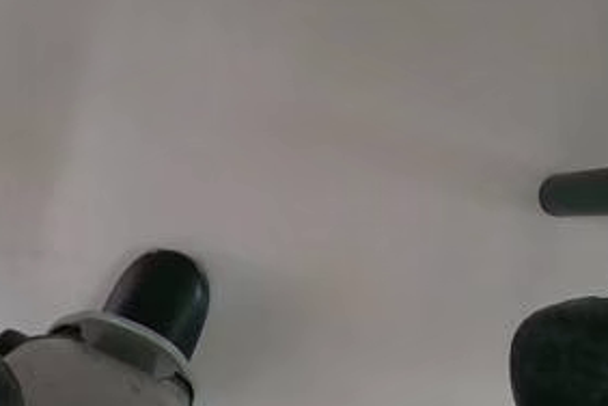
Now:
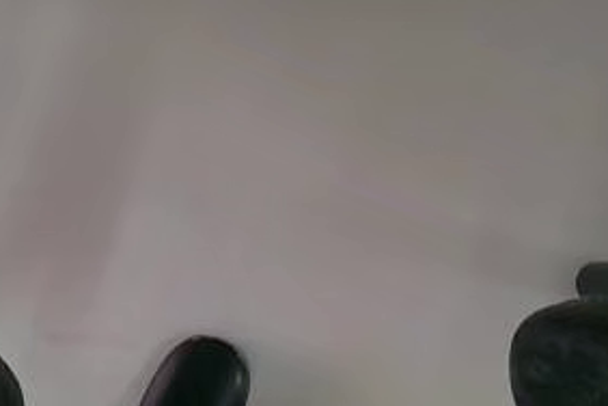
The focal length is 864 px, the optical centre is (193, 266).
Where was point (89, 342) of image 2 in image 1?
[45, 256]
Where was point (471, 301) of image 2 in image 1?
[432, 212]
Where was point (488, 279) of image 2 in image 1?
[450, 190]
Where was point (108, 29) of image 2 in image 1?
out of view
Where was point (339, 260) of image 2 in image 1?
[300, 171]
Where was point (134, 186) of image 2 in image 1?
[90, 95]
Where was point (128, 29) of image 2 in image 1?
out of view
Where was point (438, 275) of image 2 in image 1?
[400, 186]
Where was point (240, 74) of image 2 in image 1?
out of view
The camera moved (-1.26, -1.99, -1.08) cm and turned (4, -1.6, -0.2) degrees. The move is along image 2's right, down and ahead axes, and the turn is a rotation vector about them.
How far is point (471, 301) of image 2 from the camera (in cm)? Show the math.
Same point in image 1: (432, 212)
Lens distortion: small
Without the rotation = (432, 212) rotated by (-4, 1.6, 0.2) degrees = (458, 273)
Shift in y = 273 − 301 = -28 px
Pixels from centre = 273 − 266 = 7 px
Depth = (focal length × move down − pixels from centre × move ahead) / shift = (864 × (-1.99) − 7 × (-1.08)) / (-28) = (-1719.36 − (-7.56)) / (-28) = -1711.8 / (-28) = 61.1 cm
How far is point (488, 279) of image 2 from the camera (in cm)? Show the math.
Same point in image 1: (450, 190)
Lens distortion: small
Without the rotation = (450, 190) rotated by (-4, 1.6, 0.2) degrees = (476, 251)
Shift in y = 251 − 279 = -28 px
Pixels from centre = 251 − 266 = -15 px
Depth = (focal length × move down − pixels from centre × move ahead) / shift = (864 × (-1.99) − (-15) × (-1.08)) / (-28) = (-1719.36 − 16.2) / (-28) = -1735.56 / (-28) = 62.0 cm
